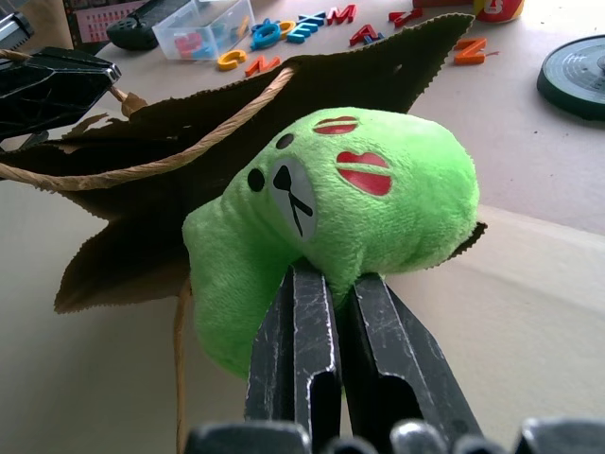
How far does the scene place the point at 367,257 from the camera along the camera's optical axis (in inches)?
3.18

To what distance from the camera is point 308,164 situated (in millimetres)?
89

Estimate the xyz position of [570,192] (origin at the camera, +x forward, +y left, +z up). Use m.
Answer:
(0.263, -0.195, 0.025)

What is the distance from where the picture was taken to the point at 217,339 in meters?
0.111

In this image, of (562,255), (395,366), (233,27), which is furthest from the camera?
(233,27)

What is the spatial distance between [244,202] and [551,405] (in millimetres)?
180

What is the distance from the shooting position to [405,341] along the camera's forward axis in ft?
0.210

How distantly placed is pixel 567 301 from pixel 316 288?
20.6cm

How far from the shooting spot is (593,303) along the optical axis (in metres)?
0.208

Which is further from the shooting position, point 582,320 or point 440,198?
point 582,320

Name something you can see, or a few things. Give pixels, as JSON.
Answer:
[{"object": "paper bag", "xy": [188, 180]}]

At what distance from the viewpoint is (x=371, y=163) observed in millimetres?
86

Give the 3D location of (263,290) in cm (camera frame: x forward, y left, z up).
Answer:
(10.7, 1.0, -1.8)

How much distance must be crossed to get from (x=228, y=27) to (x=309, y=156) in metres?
0.520

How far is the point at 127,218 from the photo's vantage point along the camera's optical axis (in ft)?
0.657

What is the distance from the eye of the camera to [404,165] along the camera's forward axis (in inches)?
3.40

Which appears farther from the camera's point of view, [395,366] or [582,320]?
[582,320]

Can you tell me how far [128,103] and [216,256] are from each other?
0.319 feet
